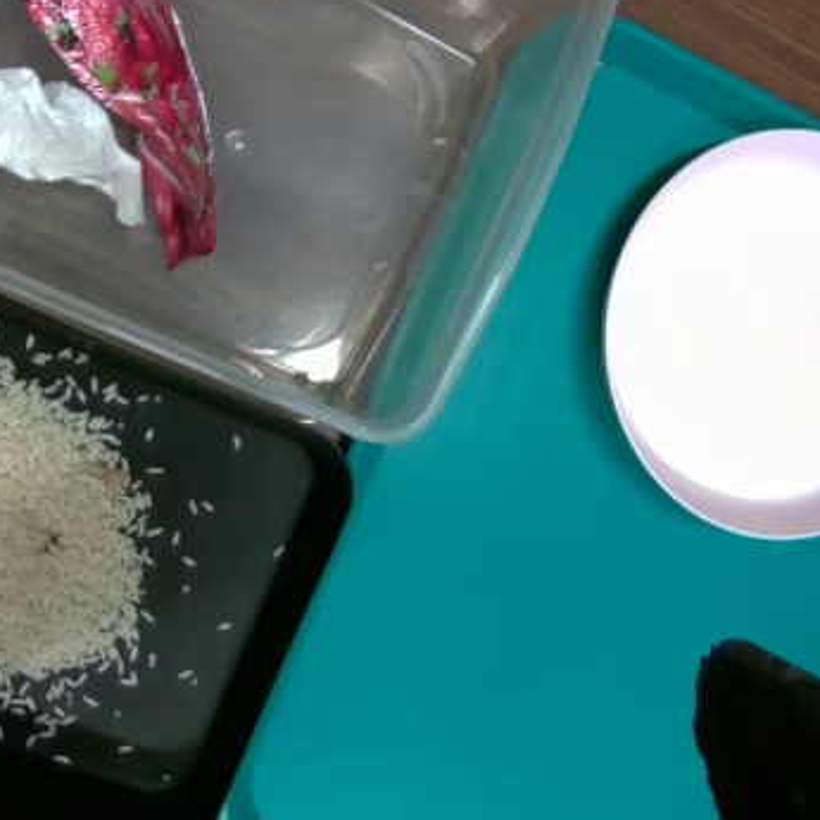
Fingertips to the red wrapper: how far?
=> 27.1 cm
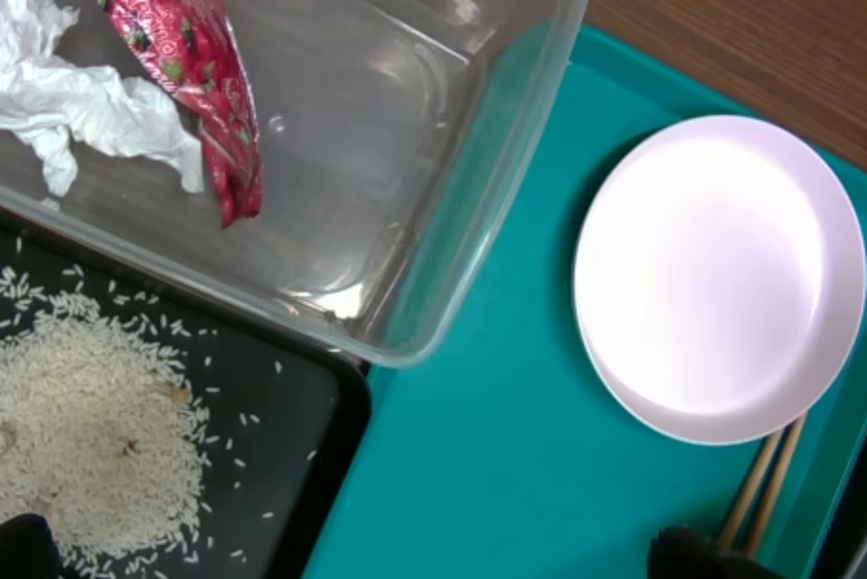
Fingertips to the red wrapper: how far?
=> 27.0 cm
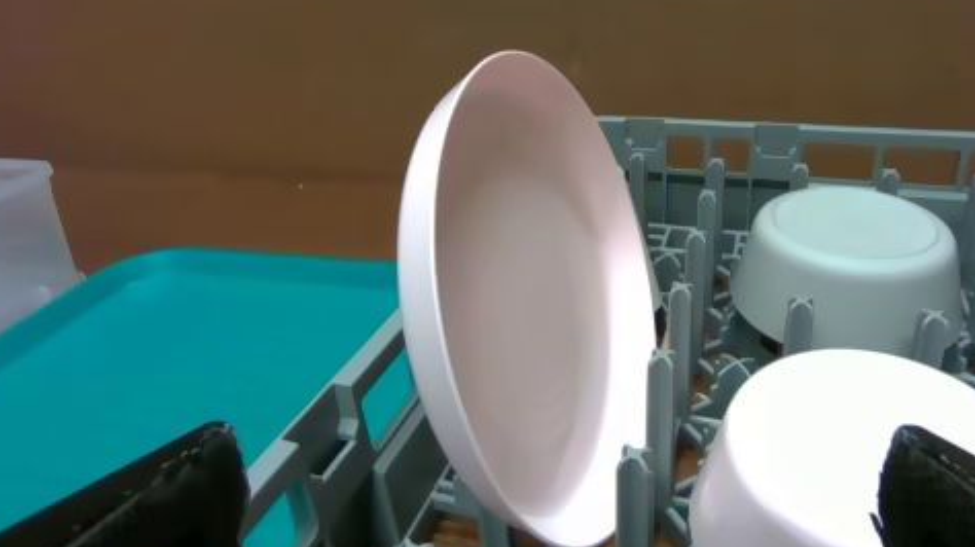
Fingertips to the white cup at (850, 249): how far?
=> 26.4 cm
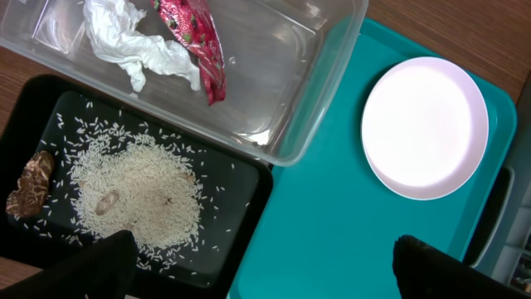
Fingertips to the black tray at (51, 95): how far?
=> 32.1 cm
